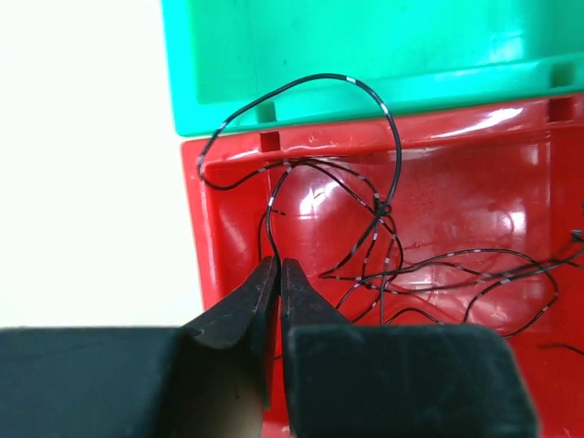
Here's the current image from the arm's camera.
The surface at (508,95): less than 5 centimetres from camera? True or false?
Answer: false
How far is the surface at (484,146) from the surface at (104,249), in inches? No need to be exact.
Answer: It's about 9 inches.
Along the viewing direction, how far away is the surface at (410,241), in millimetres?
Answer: Approximately 191 millimetres.
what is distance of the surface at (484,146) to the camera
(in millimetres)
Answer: Somewhere near 176 millimetres.
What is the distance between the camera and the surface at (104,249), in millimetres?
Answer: Somewhere near 234 millimetres.
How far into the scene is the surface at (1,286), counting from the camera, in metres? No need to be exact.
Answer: About 0.26 metres.
